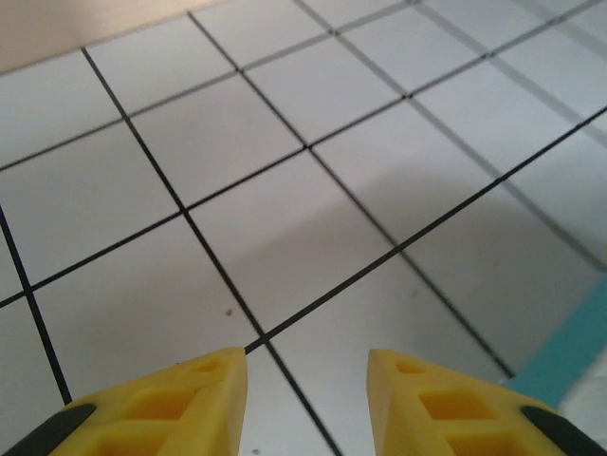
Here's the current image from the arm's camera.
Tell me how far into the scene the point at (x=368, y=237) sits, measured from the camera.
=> 9.5 in
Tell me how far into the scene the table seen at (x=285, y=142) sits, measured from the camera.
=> 10.9 in
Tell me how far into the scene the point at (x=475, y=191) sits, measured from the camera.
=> 10.3 in
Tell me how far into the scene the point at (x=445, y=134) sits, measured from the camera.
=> 11.3 in
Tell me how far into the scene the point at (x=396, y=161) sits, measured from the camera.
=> 10.7 in
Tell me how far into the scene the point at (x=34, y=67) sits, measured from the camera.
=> 12.2 in
